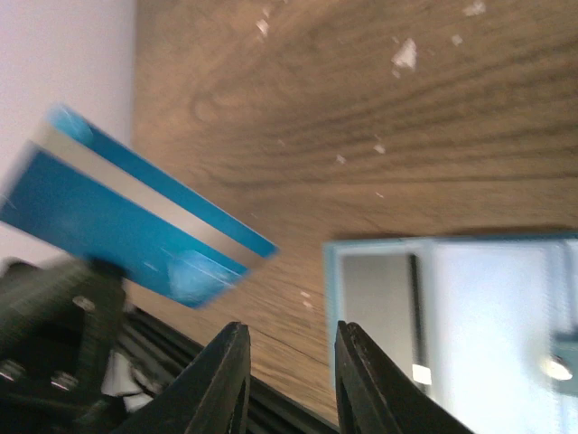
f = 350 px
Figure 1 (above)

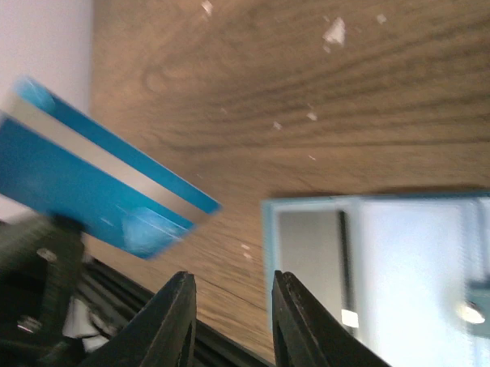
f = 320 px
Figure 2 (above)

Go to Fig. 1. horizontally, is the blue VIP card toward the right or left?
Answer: left
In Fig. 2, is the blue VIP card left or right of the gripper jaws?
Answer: left
